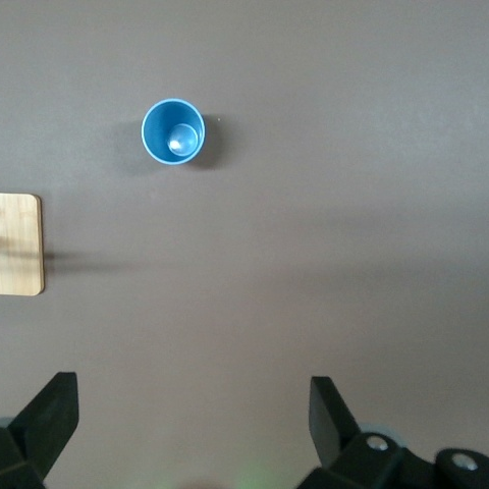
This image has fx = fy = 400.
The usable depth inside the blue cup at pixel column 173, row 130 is 8.8 cm.
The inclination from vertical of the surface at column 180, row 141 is 86°.
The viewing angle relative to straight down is 10°.
